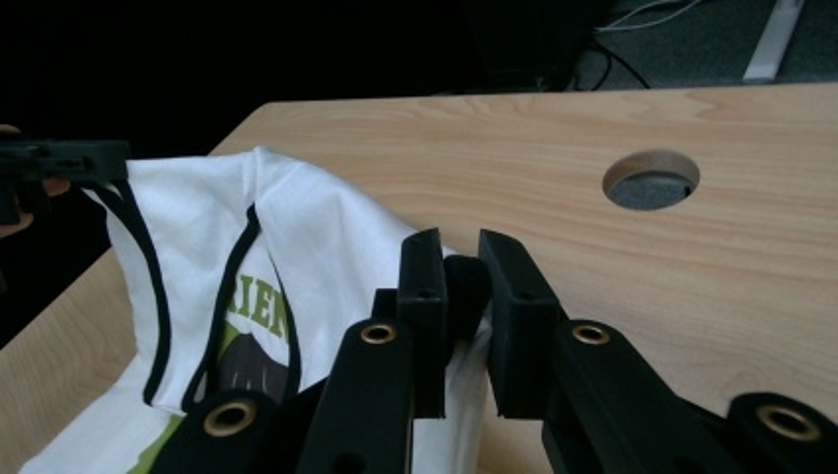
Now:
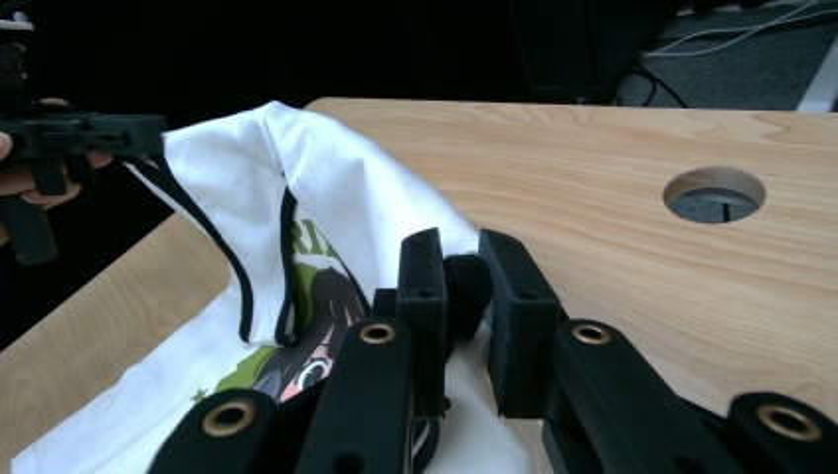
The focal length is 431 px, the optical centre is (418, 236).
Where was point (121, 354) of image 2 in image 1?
[66, 398]
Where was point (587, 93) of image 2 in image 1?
[545, 74]
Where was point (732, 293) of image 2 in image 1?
[670, 282]
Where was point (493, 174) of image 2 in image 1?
[436, 173]
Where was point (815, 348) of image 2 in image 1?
[749, 334]
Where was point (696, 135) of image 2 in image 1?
[633, 118]
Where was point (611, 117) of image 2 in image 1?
[551, 104]
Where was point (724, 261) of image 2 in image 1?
[662, 250]
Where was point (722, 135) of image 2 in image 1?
[657, 116]
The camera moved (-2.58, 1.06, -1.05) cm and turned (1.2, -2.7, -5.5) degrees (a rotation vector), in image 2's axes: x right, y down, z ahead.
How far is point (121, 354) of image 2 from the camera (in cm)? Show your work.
Same point in image 1: (66, 398)
Lens distortion: small
Without the rotation = (66, 398) rotated by (-1.2, 2.7, 5.5) degrees = (83, 370)
Shift in x = 83 - 121 = -38 px
Pixels from centre = 83 - 418 = -335 px
Depth = (focal length * move right - pixels from centre * move ahead) / shift = (431 * (-2.58) - (-335) * (-1.05)) / (-38) = (-1111.98 - 351.75) / (-38) = -1463.73 / (-38) = 38.5 cm
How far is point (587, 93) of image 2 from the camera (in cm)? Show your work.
Same point in image 1: (545, 74)
Lens distortion: small
Without the rotation = (545, 74) rotated by (-1.2, 2.7, 5.5) degrees = (581, 96)
Shift in x = 581 - 587 = -6 px, too small to triangulate
Depth ~ 153.9 cm
